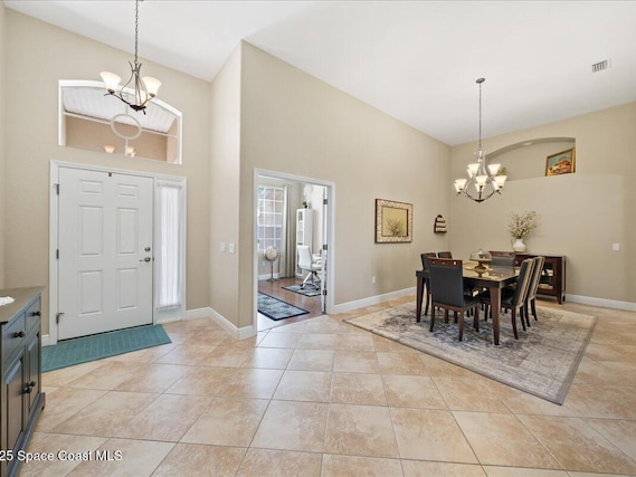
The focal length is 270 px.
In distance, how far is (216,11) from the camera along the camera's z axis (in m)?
2.81

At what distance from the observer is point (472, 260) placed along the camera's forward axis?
15.6 feet

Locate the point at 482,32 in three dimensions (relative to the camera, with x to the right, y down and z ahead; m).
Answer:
(1.83, -2.27, 2.92)

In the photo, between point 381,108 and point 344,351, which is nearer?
point 344,351

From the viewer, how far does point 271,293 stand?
5725 mm

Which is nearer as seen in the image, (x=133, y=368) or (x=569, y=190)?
(x=133, y=368)

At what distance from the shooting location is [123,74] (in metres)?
3.46

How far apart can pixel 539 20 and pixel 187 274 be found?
16.9 feet

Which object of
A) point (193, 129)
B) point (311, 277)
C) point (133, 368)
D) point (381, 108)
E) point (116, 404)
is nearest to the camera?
point (116, 404)

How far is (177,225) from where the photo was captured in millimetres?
3879

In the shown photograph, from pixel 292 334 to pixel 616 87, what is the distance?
19.6 ft

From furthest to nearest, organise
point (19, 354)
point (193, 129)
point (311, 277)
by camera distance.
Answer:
point (311, 277) > point (193, 129) > point (19, 354)

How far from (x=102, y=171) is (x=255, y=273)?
2176mm

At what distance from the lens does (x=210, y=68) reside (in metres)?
3.78

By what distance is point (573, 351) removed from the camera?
110 inches

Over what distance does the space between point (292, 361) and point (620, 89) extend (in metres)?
6.14

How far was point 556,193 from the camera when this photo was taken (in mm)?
5071

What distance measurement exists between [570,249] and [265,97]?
19.7ft

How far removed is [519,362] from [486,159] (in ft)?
16.8

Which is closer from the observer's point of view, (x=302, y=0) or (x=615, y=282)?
(x=302, y=0)

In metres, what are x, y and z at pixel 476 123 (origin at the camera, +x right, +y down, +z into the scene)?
(3.19, -2.30, 5.27)

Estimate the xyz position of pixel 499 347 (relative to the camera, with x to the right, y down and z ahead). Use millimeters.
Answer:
(1990, 1202, 2875)

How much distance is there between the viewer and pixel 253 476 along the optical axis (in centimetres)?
142
